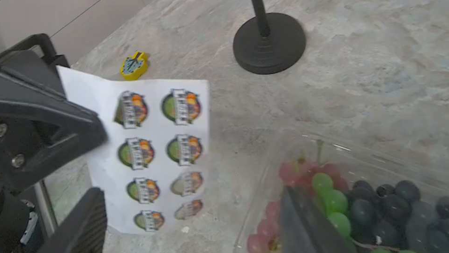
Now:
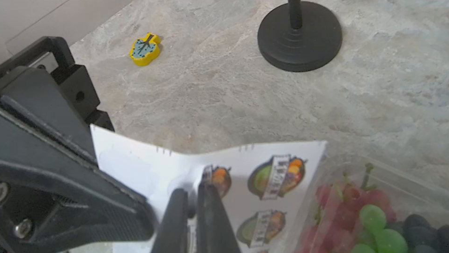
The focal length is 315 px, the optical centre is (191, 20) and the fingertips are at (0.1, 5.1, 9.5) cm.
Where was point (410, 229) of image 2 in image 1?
[353, 190]
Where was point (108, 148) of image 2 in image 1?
[69, 81]
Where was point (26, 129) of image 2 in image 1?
[18, 83]
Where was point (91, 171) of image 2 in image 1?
[62, 101]
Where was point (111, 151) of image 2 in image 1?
[72, 83]
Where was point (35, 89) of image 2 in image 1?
[25, 61]
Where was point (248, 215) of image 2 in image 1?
[169, 137]
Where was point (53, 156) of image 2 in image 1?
[37, 96]
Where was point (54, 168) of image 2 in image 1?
[37, 102]
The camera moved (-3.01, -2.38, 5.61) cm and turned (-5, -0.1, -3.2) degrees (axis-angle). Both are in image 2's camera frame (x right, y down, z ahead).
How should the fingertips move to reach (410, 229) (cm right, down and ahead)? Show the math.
Same point in image 1: (353, 190)
Lens distortion: small
Without the rotation = (353, 190) rotated by (5, 0.1, 3.2) degrees = (338, 164)
Disparity in x = 338 - 410 = -72 px
Pixels from centre = 338 - 191 = 147 px
Depth = (focal length × move right - pixels from centre × move ahead) / disparity = (315 × (-3.01) - 147 × 5.61) / (-72) = (-948.15 - 824.67) / (-72) = -1772.82 / (-72) = 24.6 cm
Right of the camera ≈ 17.2 cm
Down from the camera ≈ 15.2 cm
From the fingertips = (right, down, depth) - fingertips = (17.2, 15.2, 24.6) - (0.1, 5.1, 9.5) = (17.1, 10.1, 15.1) cm
Between the fingers? no
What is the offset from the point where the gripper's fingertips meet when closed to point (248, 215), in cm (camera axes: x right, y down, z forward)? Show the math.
Same point in image 1: (169, 137)
Lens distortion: small
Without the rotation = (169, 137) rotated by (5, 0.1, 3.2) degrees = (165, 105)
Disparity in y = 105 - 215 = -110 px
Pixels from centre = 105 - 20 = 85 px
Depth = (focal length × move down - pixels from centre × move ahead) / disparity = (315 × (-2.38) - 85 × 5.61) / (-110) = (-749.7 - 476.85) / (-110) = -1226.55 / (-110) = 11.2 cm
Right of the camera ≈ 2.0 cm
Down from the camera ≈ 6.4 cm
From the fingertips = (right, down, depth) - fingertips = (2.0, 6.4, 11.2) - (0.1, 5.1, 9.5) = (1.9, 1.3, 1.7) cm
Between the fingers? no
